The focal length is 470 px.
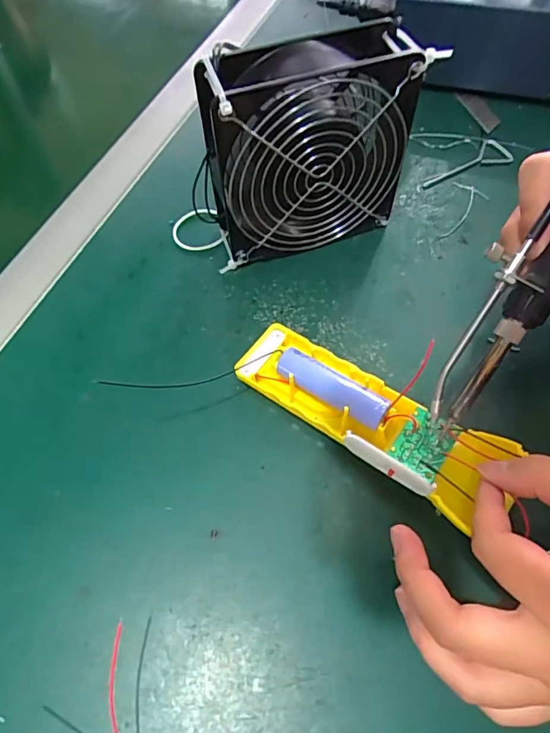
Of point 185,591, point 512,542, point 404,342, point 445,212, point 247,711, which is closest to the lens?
point 512,542

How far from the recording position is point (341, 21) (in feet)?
1.350

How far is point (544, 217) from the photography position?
21.3cm

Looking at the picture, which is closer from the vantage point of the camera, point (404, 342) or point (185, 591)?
point (185, 591)

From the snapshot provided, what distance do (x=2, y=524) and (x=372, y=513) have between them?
0.202m

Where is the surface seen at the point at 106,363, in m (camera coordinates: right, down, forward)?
(-0.109, -0.002, 0.305)

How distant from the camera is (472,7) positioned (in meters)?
0.365

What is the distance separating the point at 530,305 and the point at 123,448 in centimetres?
23.0

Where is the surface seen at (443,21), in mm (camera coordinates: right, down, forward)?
(134, -273, 374)

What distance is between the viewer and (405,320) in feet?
1.023

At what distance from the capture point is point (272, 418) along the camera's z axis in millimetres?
282

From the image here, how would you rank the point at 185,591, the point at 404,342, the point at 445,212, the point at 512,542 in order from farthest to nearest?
1. the point at 445,212
2. the point at 404,342
3. the point at 185,591
4. the point at 512,542

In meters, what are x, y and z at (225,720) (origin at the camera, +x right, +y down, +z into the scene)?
(-0.022, 0.160, 0.214)

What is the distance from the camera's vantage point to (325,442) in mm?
269

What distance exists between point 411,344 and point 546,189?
0.116 meters

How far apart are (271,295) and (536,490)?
19.5 centimetres

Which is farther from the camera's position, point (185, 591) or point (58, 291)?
point (58, 291)

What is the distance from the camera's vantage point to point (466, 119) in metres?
0.402

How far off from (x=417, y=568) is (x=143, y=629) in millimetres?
136

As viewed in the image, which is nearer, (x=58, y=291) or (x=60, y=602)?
(x=60, y=602)

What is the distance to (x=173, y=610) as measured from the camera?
235 mm

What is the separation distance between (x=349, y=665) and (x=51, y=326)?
267mm

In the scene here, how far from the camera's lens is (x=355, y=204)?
0.318 metres
